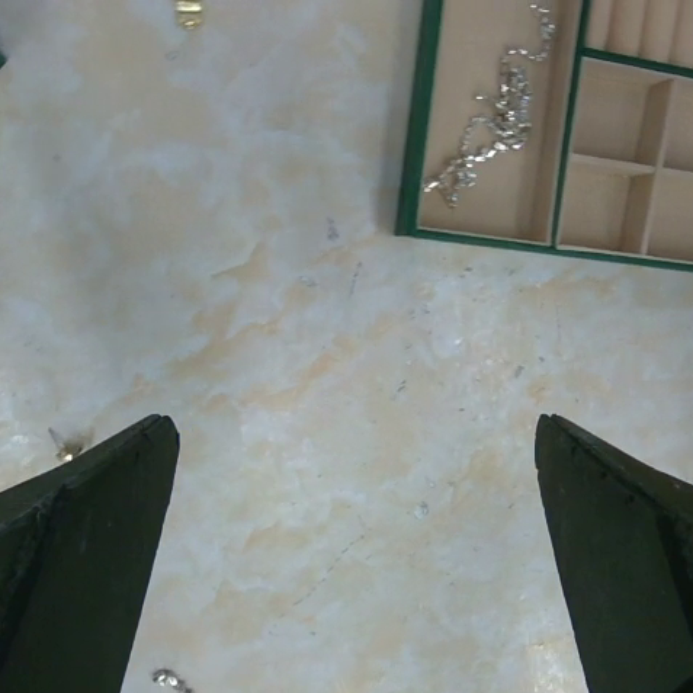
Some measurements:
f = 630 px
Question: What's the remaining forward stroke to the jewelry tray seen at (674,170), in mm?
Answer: 169 mm.

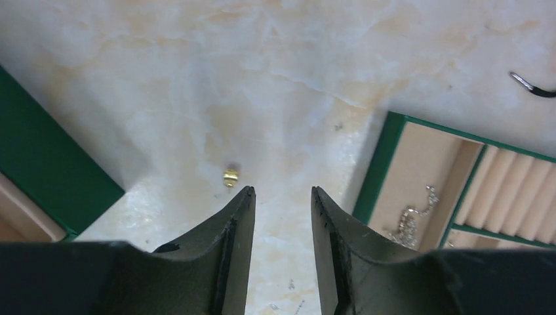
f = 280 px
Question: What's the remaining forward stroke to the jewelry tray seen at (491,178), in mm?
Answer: 39 mm.

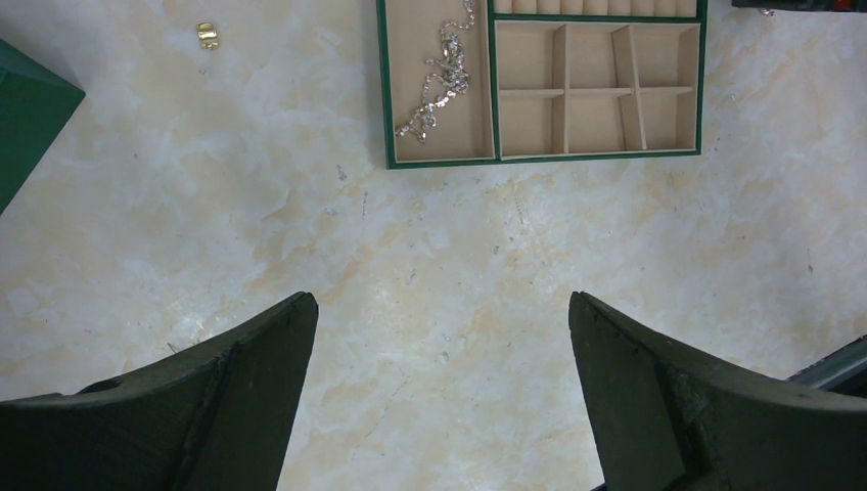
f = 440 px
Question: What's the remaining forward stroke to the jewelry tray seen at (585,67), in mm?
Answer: 202 mm.

